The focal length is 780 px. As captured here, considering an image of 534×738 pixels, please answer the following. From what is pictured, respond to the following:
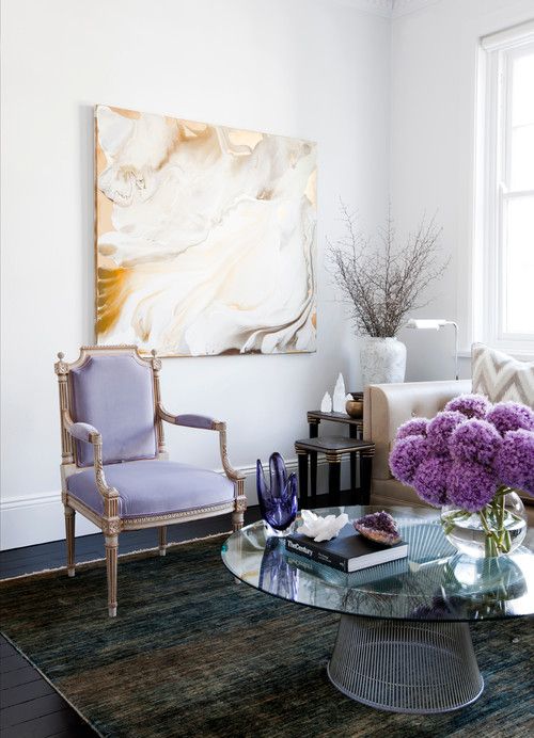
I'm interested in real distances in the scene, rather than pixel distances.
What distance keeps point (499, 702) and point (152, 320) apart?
2.63 meters

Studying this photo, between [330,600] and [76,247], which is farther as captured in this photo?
[76,247]

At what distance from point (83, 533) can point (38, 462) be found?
1.50 feet

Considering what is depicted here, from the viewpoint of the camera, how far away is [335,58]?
4.97 meters

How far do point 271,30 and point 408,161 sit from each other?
1.23 metres

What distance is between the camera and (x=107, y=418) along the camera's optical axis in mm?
3506

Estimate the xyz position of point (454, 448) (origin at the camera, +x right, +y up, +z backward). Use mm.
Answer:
(508, -216, -2127)

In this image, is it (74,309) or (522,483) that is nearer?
(522,483)

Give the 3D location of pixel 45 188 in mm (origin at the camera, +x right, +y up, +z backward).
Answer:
(-1094, 894, -3875)

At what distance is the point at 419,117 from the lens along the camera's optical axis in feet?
16.7

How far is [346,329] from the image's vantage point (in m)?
5.12

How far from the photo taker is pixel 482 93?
4.71m

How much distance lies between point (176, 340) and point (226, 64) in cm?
161

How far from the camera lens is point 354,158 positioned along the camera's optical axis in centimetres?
511

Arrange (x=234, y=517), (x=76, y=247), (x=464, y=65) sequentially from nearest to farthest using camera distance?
(x=234, y=517)
(x=76, y=247)
(x=464, y=65)

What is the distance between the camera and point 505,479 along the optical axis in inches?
82.0

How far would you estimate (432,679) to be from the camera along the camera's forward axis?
7.54ft

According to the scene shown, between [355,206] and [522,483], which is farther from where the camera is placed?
[355,206]

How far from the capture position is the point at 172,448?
14.4 ft

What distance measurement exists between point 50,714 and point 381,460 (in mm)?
2076

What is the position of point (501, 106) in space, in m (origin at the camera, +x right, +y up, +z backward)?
(1.39, 1.56, -4.65)

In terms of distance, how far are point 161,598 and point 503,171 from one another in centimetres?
319

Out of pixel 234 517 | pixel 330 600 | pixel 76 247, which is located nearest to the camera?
pixel 330 600
